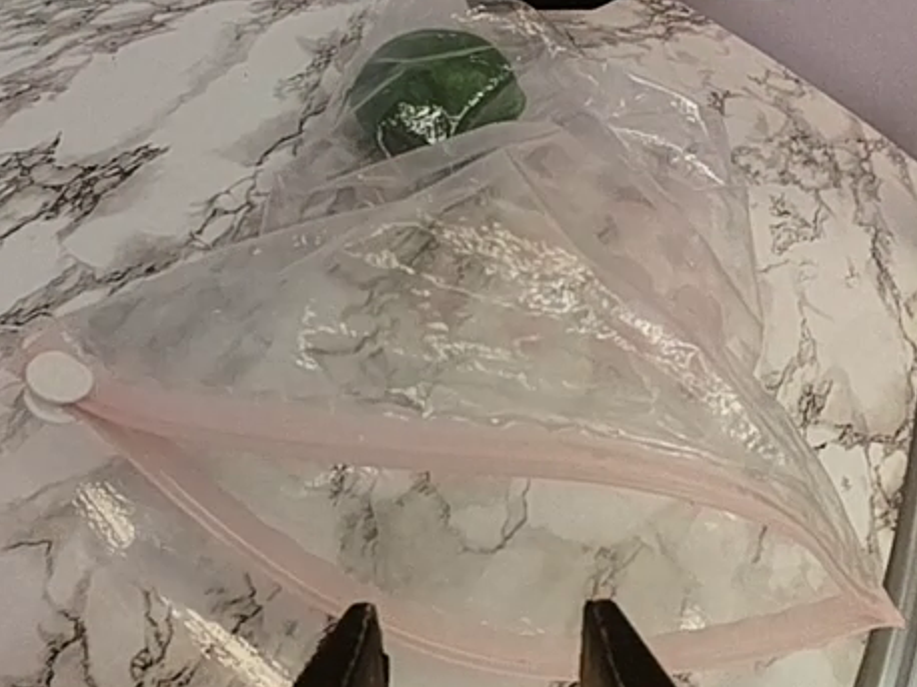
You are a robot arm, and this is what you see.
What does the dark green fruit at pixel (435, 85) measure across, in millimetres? About 79 millimetres.
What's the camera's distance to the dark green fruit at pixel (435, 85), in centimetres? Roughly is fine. About 30 centimetres.
